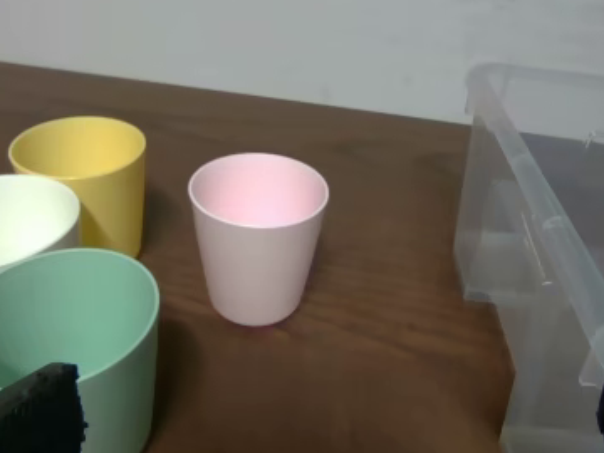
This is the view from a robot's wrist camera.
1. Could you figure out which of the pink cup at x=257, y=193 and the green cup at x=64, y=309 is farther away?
The farther one is the pink cup.
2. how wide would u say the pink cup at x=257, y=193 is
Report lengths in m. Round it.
roughly 0.07m
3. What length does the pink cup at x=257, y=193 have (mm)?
Around 101mm long.
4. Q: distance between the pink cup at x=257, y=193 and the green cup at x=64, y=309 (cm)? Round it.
I'd say 13cm.
